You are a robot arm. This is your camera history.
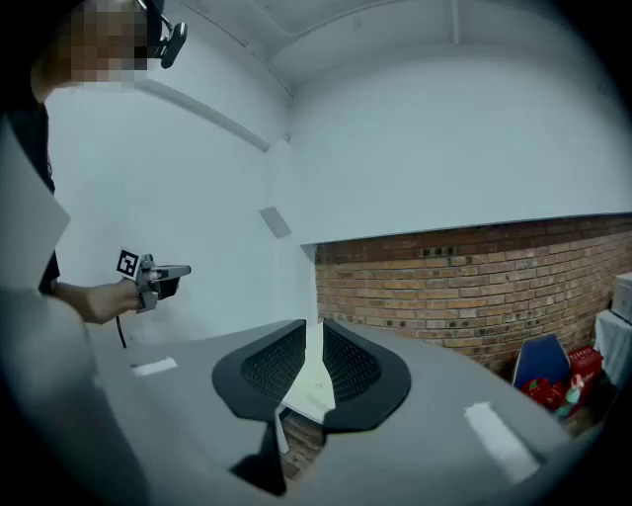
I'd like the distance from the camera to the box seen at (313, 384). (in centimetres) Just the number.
52.8
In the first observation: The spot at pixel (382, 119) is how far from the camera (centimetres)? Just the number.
70.4
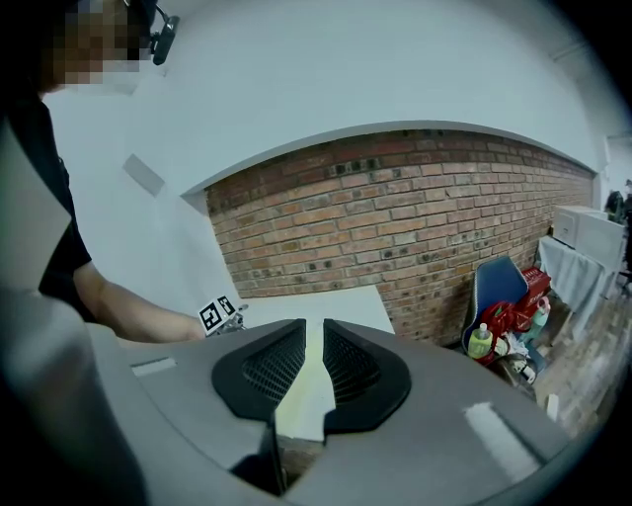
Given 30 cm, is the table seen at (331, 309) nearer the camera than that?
No.
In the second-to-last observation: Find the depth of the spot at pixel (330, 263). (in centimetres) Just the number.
103.1
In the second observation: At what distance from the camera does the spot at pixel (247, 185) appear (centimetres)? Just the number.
65.0
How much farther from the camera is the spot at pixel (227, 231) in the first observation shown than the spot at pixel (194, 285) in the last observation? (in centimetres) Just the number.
12.7
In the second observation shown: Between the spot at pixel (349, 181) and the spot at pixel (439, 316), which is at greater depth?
spot at pixel (439, 316)
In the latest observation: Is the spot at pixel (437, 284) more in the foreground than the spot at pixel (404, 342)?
No.
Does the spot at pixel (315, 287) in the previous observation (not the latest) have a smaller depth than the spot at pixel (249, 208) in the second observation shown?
No.
